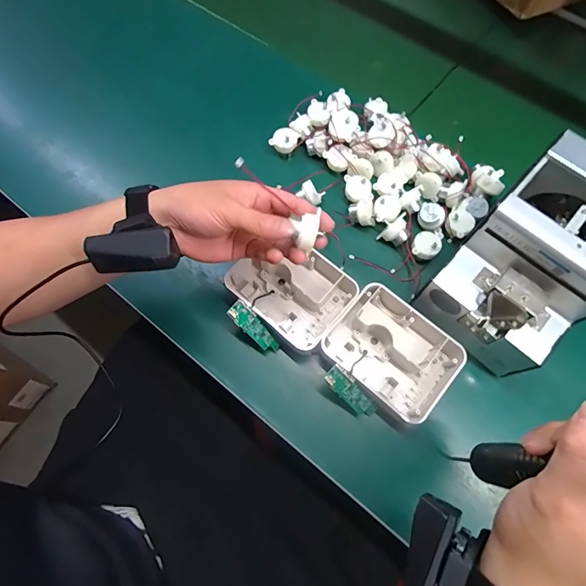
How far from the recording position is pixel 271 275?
45.1 centimetres

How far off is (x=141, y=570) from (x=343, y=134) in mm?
539

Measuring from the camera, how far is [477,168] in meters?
0.480

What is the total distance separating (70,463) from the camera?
43.9cm

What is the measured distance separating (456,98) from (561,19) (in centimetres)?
26.7

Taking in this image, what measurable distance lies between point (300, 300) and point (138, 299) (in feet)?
0.618

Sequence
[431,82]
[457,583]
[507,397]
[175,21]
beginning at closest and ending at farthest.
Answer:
[457,583] → [507,397] → [431,82] → [175,21]

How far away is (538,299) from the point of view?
336mm

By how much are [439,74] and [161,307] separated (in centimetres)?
55.5

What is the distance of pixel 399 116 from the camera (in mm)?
510

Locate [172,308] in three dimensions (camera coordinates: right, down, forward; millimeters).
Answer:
(-145, 19, 450)

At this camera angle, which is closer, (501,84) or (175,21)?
(501,84)

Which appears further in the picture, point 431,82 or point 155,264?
point 431,82

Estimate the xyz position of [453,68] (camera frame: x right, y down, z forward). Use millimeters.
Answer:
(260, -365, 608)

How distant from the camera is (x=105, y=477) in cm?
44.6

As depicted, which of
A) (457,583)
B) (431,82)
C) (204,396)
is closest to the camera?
(457,583)

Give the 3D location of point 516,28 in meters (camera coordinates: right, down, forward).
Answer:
(0.385, -0.455, 0.645)

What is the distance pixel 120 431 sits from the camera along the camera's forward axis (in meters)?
0.465

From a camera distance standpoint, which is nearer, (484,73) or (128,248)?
(128,248)

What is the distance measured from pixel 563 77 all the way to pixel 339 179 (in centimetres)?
54.2

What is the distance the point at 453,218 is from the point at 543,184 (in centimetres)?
10.5

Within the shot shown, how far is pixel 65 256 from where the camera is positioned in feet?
1.085

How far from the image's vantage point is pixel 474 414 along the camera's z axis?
403 millimetres
